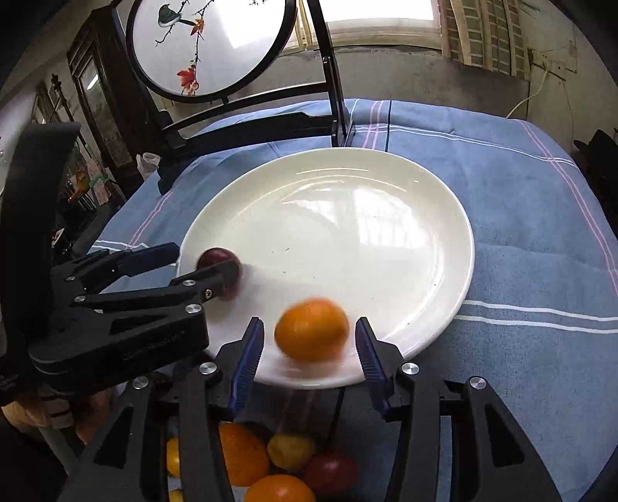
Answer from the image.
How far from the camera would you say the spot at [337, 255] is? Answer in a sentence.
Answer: That's 7.8 in.
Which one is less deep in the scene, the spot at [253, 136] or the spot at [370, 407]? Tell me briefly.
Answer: The spot at [370, 407], it seems.
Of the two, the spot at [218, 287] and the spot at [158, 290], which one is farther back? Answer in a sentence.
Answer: I think the spot at [218, 287].
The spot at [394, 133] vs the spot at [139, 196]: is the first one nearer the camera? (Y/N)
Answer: Y.
